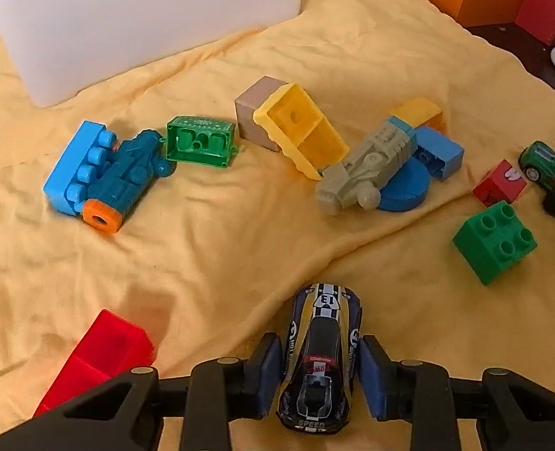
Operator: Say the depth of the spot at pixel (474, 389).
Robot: About 8.3 centimeters.
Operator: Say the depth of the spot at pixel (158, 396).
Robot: About 8.7 centimeters.
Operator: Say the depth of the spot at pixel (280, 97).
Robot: About 18.3 centimeters.
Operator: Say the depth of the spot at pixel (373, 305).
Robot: About 16.8 centimeters.
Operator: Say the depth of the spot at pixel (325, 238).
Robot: About 18.9 centimeters.
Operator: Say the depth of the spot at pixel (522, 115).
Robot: About 24.7 centimeters.
